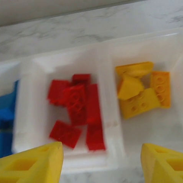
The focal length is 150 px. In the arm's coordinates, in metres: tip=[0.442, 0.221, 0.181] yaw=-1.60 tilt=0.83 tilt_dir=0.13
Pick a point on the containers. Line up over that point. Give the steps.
Containers: pixel (111, 118)
Spot straight below the gripper: (116, 152)
Gap right in the image: about -0.004 m
Gap up in the image: about 0.038 m
Image right, in the arm's axes = (cos(yaw), sin(yaw)) = (cos(-1.60), sin(-1.60)) = (-0.029, -1.000)
Image up, in the arm's axes = (-sin(yaw), cos(yaw)) = (1.000, -0.029)
Move = gap right * image right + gap up * image up = -0.004 * (-0.029, -1.000) + 0.038 * (1.000, -0.029) = (0.038, 0.003) m
Target = tip + move = (0.442, 0.221) + (0.038, 0.003) = (0.480, 0.224) m
Length of the move = sqrt(0.038^2 + 0.003^2) = 0.038 m
Lined up to begin with (within 0.02 m)? 0.038 >= 0.02, so no
